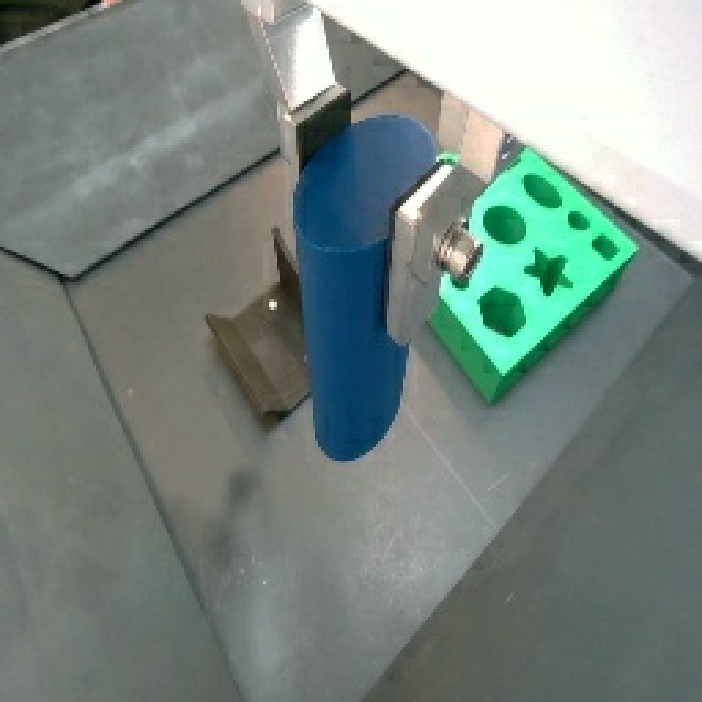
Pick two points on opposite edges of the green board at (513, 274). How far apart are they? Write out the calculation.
True span ≈ 23.3 cm
Opposite edges: (445, 342), (587, 201)
Span in pixels = √((587 - 445)² + (342 - 201)²) = 200 px
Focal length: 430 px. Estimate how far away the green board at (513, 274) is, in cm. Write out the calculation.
Depth = focal length · true span / span in pixels = 430 · 23.3 / 200 = 50.1 cm
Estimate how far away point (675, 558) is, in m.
0.30
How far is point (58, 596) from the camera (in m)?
0.32
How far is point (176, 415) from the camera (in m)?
0.47
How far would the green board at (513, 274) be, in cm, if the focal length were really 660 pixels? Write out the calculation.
Depth = focal length · true span / span in pixels = 660 · 23.3 / 200 = 76.9 cm
